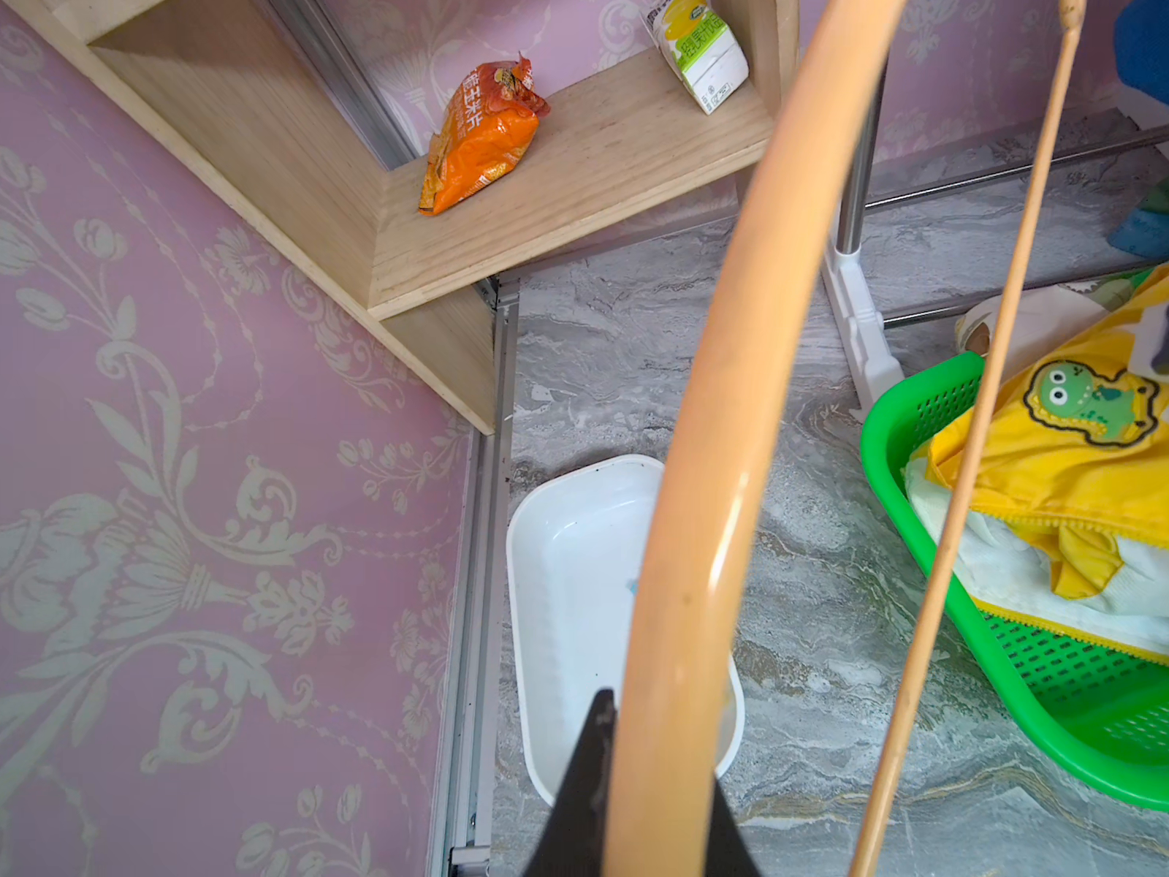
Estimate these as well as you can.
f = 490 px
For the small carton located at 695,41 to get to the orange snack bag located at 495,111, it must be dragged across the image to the left.
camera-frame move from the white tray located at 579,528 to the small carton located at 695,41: 4 inches to the right, 15 inches up and 5 inches back
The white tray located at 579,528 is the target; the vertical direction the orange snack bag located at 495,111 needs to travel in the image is down.
